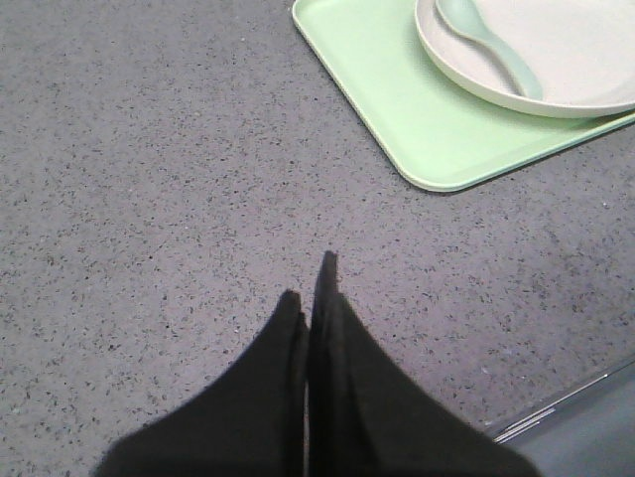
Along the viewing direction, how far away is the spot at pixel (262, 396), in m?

about 0.073 m

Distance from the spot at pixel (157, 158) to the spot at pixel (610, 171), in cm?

about 33.7 cm

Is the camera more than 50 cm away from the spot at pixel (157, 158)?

no

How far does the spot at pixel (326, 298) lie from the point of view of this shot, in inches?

about 4.5 in

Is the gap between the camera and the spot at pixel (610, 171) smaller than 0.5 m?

yes

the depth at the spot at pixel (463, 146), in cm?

about 37.0 cm

